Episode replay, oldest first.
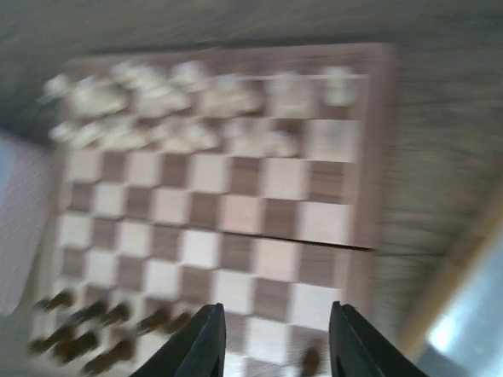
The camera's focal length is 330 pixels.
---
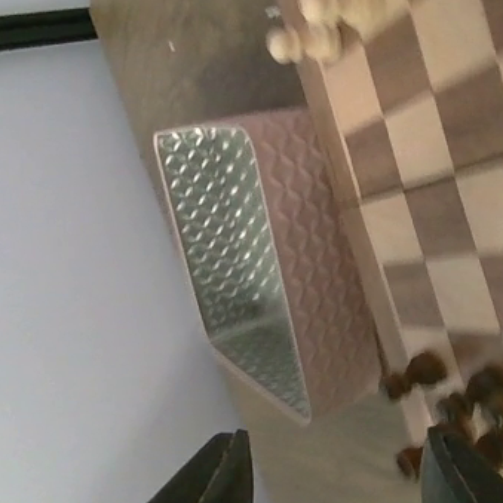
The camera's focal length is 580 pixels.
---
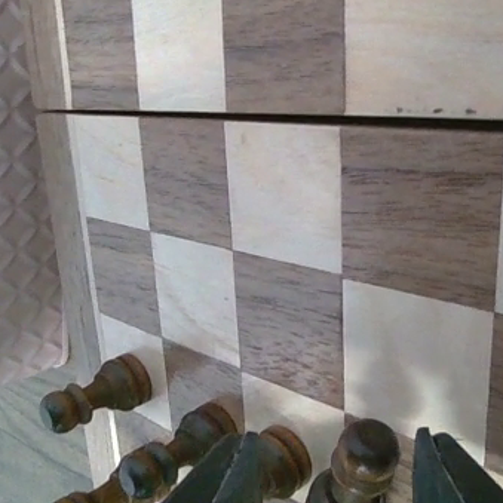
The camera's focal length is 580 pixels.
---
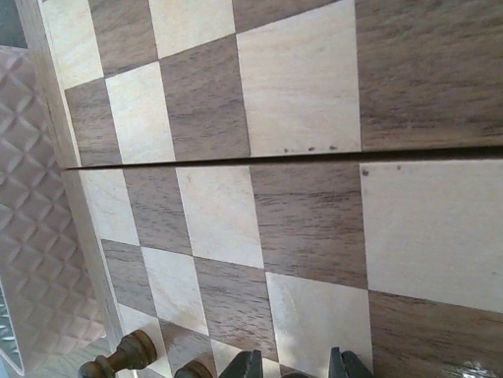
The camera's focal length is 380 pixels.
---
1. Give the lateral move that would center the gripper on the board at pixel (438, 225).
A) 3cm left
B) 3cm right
B)
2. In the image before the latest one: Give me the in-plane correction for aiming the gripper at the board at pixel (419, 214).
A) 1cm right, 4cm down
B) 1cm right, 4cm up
B)
